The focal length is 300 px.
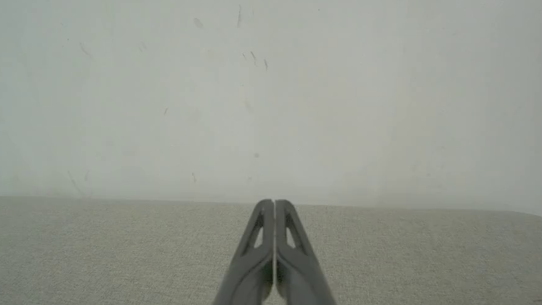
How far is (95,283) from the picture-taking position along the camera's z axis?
0.972ft

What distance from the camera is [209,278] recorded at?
29.9 centimetres

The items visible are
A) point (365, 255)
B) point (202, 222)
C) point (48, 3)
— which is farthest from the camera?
point (48, 3)

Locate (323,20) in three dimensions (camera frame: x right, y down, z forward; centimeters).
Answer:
(7.3, -18.4, 43.0)

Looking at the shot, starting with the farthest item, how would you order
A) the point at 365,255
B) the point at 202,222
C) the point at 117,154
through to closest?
1. the point at 117,154
2. the point at 202,222
3. the point at 365,255

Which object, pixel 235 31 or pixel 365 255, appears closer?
pixel 365 255

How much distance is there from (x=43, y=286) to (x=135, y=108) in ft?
1.02

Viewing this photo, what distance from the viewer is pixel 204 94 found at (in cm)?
49.6

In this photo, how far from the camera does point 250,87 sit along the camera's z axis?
48.1 centimetres

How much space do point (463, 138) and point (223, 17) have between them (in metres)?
0.41

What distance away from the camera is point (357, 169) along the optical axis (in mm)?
509

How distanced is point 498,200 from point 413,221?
0.741 feet

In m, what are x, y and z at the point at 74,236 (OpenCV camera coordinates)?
(-0.246, 0.106, 0.374)

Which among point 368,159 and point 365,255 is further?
point 368,159

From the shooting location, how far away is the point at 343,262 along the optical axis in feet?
1.03

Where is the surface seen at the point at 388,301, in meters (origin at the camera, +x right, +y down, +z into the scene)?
(0.106, 0.135, 0.263)

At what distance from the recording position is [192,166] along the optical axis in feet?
1.82

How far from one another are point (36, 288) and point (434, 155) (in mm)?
548

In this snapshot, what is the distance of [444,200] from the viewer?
1.666 ft

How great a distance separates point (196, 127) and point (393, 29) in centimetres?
33.5

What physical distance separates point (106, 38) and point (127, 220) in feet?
0.94

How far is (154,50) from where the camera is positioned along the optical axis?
1.571 ft
